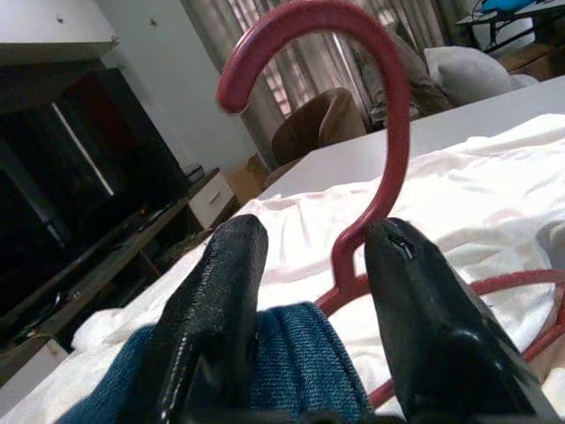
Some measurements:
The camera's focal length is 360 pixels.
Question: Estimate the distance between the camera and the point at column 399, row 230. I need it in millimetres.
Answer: ~93 millimetres.

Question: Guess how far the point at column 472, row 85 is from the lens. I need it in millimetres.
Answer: ~1011 millimetres.

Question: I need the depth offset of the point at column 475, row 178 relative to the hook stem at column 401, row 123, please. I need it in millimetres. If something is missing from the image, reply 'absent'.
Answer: ~337 millimetres.

